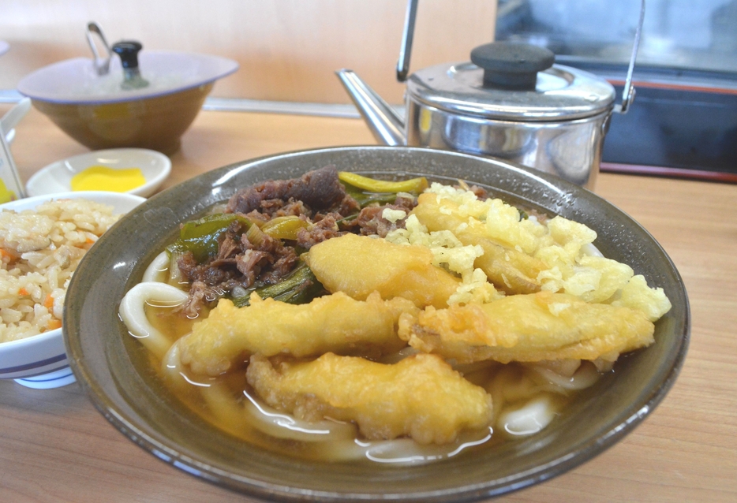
As for the battered fried piece located at [529, 329] and the green vegetable piece located at [288, 288], the farther away is the green vegetable piece.
By real-world size, the winner out of the white small dish located at [107, 159] and the large ceramic bowl located at [127, 107] is the large ceramic bowl.
Relative to the camera, the pot lid located at [108, 85] sits at a depth of 44.9 cm.
End to end, the pot lid located at [108, 85] spans about 16.4 cm.
In camera coordinates, the large ceramic bowl located at [127, 107] has a depth of 40.9 cm.
